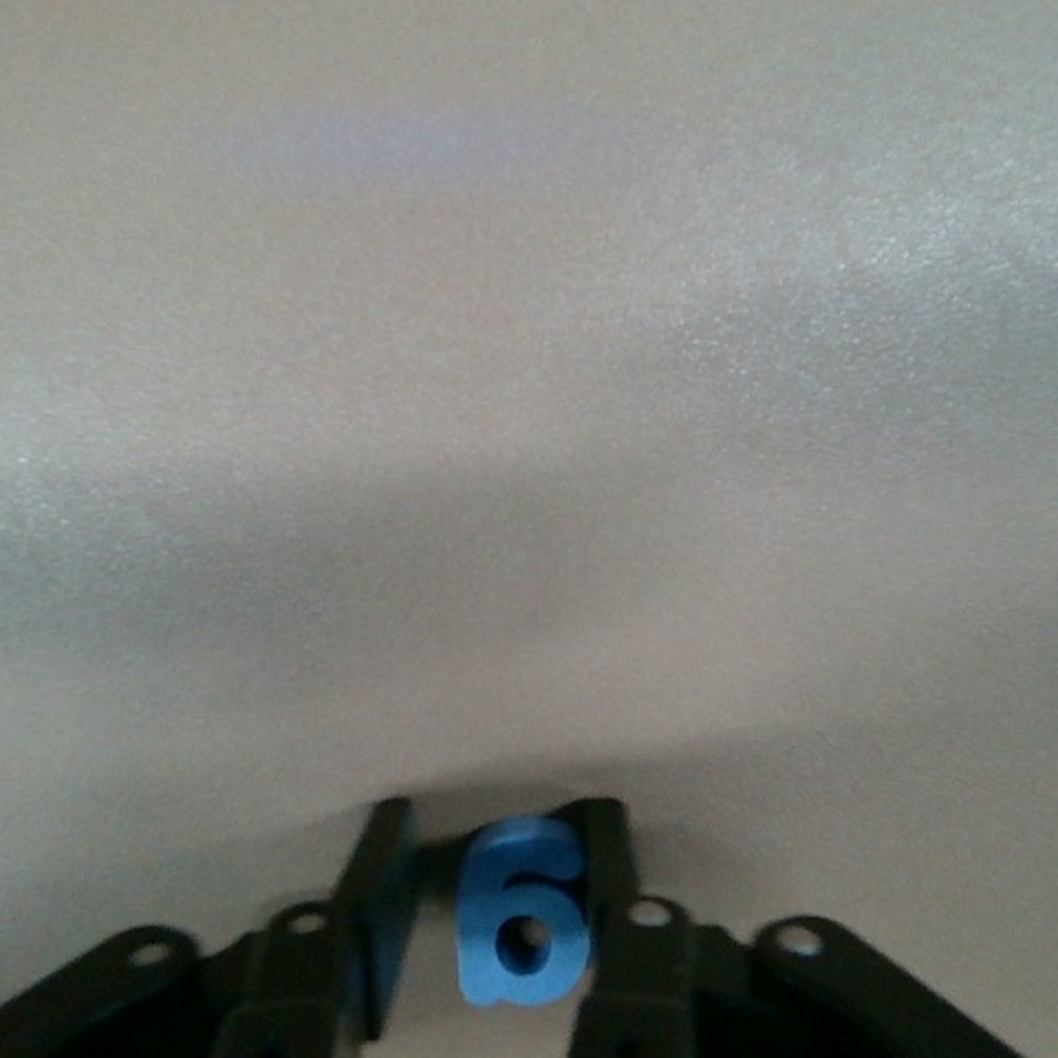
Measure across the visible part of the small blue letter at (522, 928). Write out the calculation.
True size: about 3.4 cm
Opposite edges: (517, 818), (527, 1006)
Size in pixels = sqrt((527 - 517)^2 + (1006 - 818)^2) = 188 px
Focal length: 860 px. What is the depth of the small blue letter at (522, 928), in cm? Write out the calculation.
Depth = focal length * true size / size in pixels = 860 * 3.4 / 188 = 15.6 cm
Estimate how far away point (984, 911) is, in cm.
15.9
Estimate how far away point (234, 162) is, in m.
0.143
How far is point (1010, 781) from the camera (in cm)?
15.6
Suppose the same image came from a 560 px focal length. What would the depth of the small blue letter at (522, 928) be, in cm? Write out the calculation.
Depth = focal length * true size / size in pixels = 560 * 3.4 / 188 = 10.1 cm
